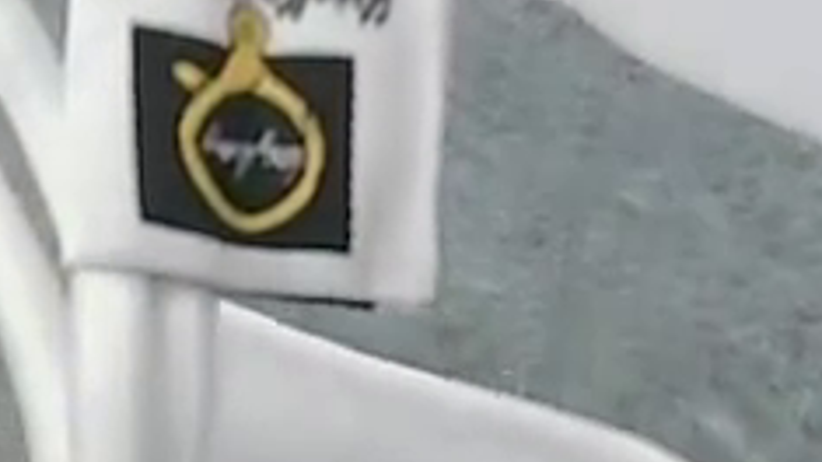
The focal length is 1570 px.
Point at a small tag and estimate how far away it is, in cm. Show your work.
Location: (253, 54)
Edges: (68, 77), (442, 97)
Size in the image = sqrt((442 - 68)**2 + (97 - 77)**2) = 375 px
True size ~ 2.7 cm
Distance = focal length * true size / size in the image = 1570 * 2.7 / 375 = 11.3 cm
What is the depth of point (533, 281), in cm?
36.7
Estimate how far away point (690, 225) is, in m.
0.384
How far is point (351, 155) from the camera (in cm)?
11.4
